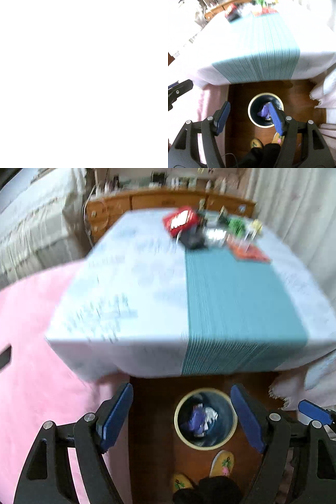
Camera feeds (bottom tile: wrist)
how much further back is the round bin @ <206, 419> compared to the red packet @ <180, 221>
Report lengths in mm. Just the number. 328
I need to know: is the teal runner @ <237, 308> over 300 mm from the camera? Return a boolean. false
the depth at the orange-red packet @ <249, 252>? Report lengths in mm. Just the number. 326
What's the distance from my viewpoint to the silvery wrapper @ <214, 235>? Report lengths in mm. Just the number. 339
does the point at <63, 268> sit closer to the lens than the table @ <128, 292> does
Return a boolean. false
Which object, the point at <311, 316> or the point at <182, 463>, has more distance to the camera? point at <182, 463>
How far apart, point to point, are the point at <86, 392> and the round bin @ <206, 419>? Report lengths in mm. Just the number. 587
